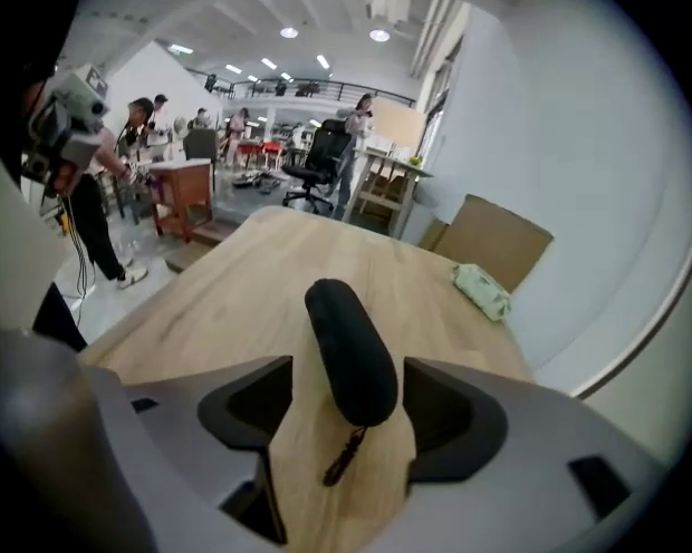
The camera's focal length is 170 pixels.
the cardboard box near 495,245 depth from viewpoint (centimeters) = 54
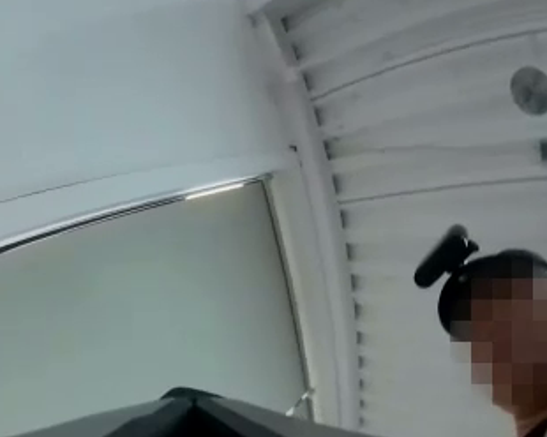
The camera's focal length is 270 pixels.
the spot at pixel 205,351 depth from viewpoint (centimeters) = 112
